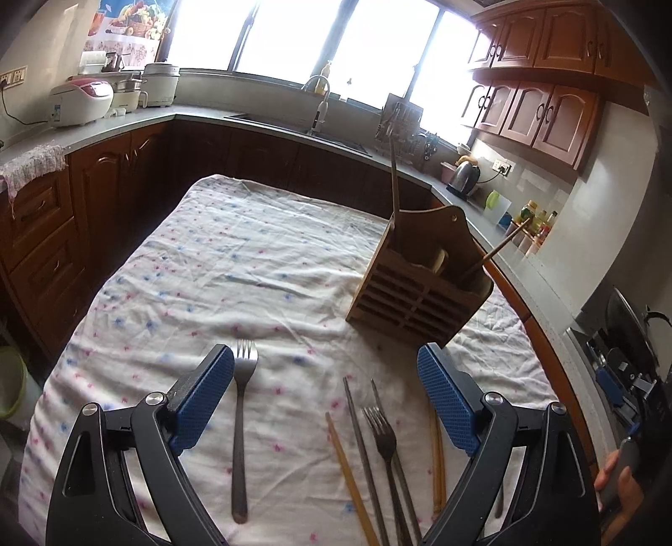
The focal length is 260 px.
Input: How far does the metal fork @ (239, 427) lie from the point of view of this shot, in centimetres? Reply in plain English.
Output: Close to 18.9 cm.
Input: wooden slatted utensil holder visible?
Output: yes
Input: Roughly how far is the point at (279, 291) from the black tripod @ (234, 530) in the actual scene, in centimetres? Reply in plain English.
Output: I don't see a black tripod.
Input: At which pixel can you see the kettle, and how far away, in centimetres?
Output: (464, 177), 125.6 cm
